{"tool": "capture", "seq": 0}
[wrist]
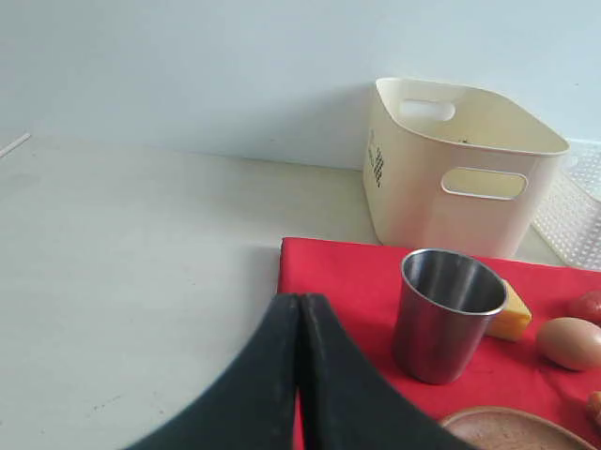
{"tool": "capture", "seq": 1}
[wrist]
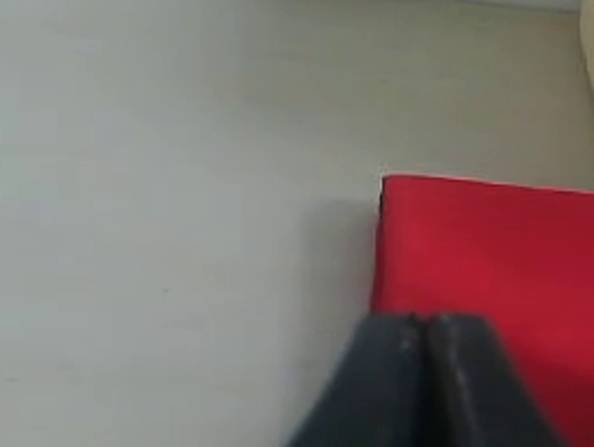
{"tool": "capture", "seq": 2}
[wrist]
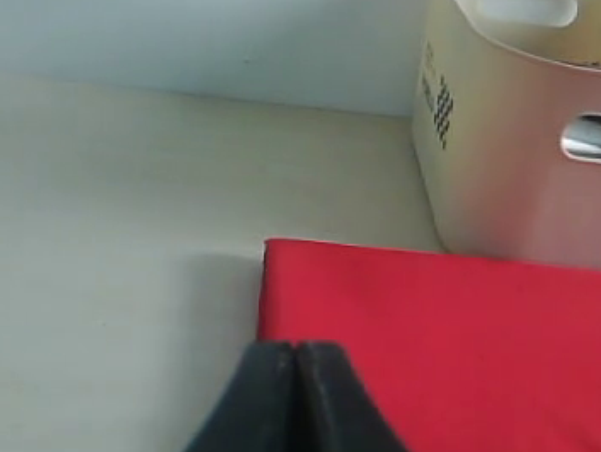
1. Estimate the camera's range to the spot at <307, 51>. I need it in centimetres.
65.9
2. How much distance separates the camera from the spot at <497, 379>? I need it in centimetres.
40.1
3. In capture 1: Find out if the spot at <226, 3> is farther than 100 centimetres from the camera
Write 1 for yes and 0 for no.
0
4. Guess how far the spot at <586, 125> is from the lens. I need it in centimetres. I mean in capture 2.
47.8
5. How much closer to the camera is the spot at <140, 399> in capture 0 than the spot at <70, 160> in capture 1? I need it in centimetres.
19.4
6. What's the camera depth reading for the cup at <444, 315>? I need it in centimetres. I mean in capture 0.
31.2
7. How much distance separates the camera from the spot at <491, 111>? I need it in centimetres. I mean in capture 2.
46.2
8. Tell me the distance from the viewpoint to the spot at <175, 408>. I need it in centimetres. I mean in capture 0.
32.6
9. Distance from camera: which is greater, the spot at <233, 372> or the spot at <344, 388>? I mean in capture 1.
spot at <233, 372>
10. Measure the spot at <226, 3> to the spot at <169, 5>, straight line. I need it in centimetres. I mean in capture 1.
3.3
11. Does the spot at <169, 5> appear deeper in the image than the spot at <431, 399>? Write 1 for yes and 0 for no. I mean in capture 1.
1
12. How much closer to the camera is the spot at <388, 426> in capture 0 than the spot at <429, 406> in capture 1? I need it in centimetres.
3.5
